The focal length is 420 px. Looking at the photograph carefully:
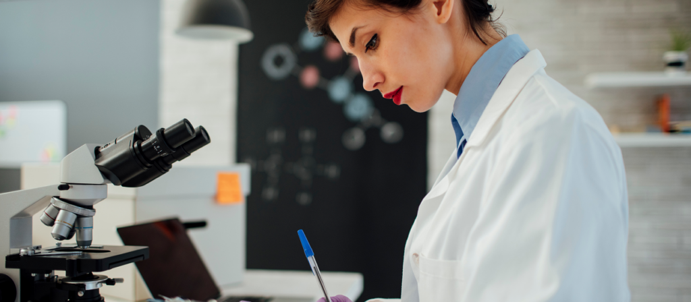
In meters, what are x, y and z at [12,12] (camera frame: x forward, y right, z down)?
(3.31, -2.65, -1.10)

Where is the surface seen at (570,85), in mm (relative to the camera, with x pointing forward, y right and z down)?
(2506, 1352, -395)

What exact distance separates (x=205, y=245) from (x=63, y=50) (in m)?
2.72

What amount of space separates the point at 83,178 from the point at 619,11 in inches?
113

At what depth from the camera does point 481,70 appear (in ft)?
2.36

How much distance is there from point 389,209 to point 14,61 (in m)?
3.16

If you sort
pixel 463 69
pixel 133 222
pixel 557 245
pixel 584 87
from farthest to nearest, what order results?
pixel 584 87 > pixel 133 222 > pixel 463 69 > pixel 557 245

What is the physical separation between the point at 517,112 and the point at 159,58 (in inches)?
114

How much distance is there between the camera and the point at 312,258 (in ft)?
2.75

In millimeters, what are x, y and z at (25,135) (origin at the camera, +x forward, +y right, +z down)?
(3227, -2472, -117)

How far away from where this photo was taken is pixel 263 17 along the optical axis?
9.02ft

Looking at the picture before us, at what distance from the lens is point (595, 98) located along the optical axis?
249 cm

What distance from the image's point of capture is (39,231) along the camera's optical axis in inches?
43.6

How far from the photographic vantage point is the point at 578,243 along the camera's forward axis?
467 mm

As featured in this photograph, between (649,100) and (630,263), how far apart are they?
0.97m

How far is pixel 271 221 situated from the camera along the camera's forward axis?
2.70 m

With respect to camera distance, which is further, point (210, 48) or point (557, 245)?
point (210, 48)

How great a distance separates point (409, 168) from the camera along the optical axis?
8.52ft

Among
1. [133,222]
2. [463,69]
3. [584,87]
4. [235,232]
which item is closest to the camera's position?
[463,69]

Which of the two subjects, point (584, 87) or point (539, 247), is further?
point (584, 87)

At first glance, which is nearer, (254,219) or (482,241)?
(482,241)

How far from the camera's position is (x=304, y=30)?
8.87 feet

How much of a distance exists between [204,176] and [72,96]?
2.47 metres
